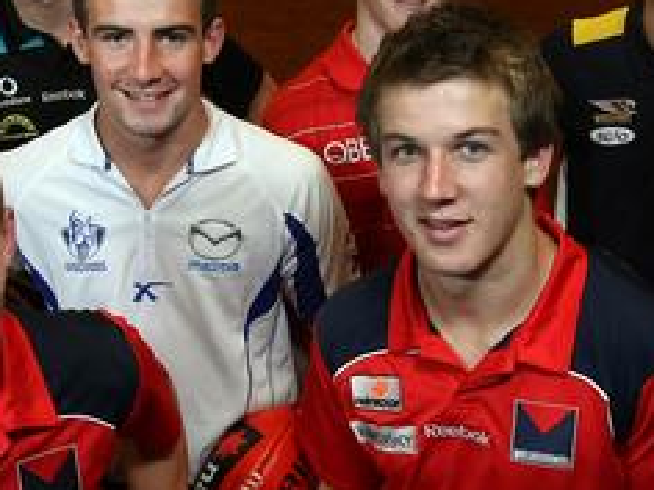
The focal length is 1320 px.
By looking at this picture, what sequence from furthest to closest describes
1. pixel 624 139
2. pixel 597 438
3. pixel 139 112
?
1. pixel 624 139
2. pixel 139 112
3. pixel 597 438

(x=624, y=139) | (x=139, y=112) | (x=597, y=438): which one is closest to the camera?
(x=597, y=438)

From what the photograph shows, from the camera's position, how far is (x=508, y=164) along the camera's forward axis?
2297mm

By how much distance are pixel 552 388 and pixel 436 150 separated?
454 mm

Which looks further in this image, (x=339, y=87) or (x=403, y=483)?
(x=339, y=87)

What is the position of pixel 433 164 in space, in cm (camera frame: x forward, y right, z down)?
(228, 18, -14)

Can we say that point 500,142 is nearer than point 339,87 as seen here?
Yes

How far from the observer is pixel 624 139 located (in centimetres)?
344

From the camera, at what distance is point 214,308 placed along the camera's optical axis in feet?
9.80

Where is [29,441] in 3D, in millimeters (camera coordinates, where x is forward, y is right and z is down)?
(2298, -521, 344)

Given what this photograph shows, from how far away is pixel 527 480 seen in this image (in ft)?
7.55

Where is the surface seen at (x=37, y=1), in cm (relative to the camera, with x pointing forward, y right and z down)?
(389, -85, -71)

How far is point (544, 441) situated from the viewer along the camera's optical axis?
2.28 m

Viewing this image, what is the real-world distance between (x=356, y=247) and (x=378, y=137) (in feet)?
3.78

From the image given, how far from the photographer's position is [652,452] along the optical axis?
227 centimetres

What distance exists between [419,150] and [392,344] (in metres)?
0.36

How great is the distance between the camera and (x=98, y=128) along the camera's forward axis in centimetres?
302

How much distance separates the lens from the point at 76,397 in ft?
7.86

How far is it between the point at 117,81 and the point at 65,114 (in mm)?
1047

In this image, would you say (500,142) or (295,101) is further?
(295,101)

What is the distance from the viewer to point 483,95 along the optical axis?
2281 millimetres

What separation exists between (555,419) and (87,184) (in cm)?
125

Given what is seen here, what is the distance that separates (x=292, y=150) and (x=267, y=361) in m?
0.49
